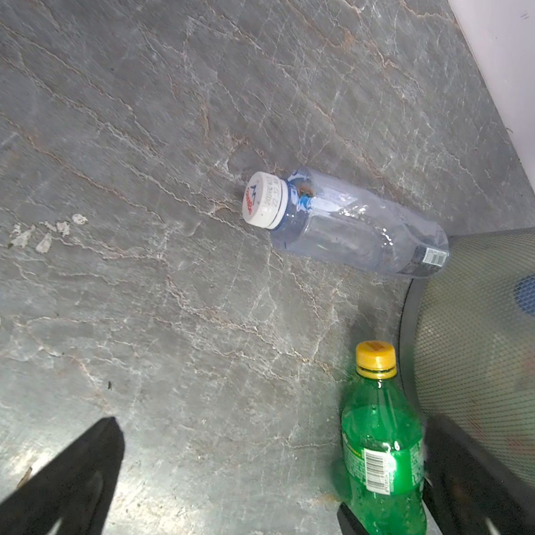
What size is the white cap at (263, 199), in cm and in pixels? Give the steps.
Physical span ≈ 3.0 cm
Endpoints: (243, 194), (286, 206)
Apparent span = √((286 − 243)² + (206 − 194)²) = 45 px
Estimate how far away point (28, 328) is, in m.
0.167
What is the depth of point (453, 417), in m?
0.274
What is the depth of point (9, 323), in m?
0.163
